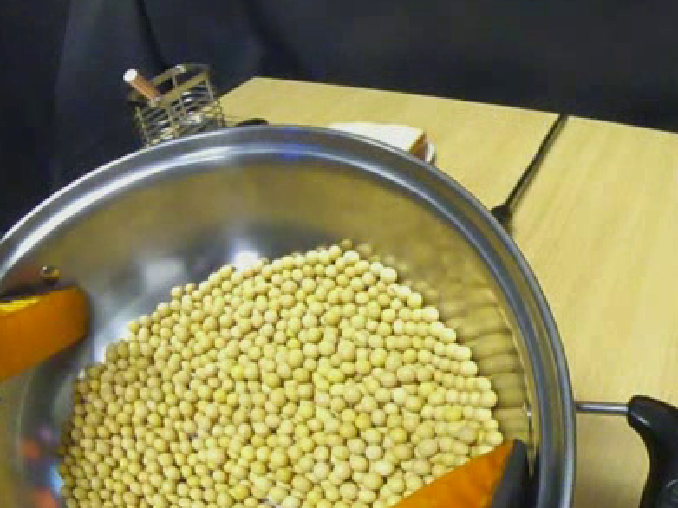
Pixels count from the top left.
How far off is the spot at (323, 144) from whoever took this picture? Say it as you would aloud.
twenty-two centimetres
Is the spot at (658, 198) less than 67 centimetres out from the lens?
yes
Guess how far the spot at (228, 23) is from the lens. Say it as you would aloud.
seventy-three centimetres
